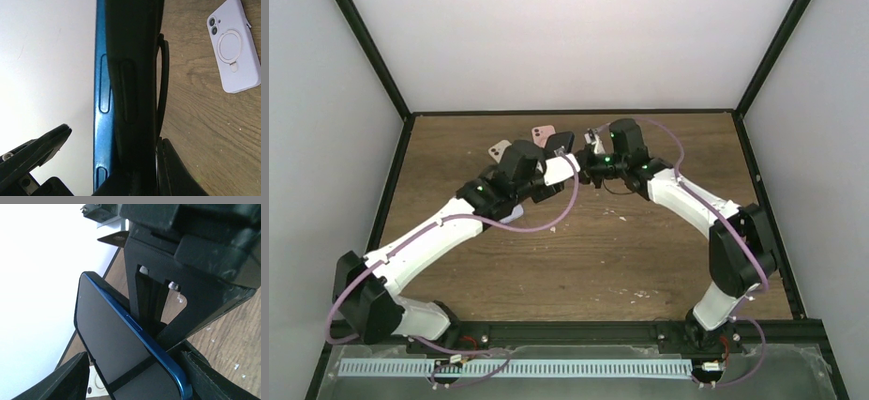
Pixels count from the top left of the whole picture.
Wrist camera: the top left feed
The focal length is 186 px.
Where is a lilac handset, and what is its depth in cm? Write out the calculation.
Location: (234, 46)
Endpoints: (223, 3), (245, 89)
Apparent size = √((245 - 223)² + (89 - 3)²) = 89 px
Real size ≈ 15.1 cm
Depth = focal length × real size / apparent size = 186 × 15.1 / 89 = 31.6 cm
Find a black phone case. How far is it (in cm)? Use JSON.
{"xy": [135, 64], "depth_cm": 4.6}
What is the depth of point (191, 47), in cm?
43.6
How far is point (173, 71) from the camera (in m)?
0.525
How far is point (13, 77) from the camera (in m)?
0.549
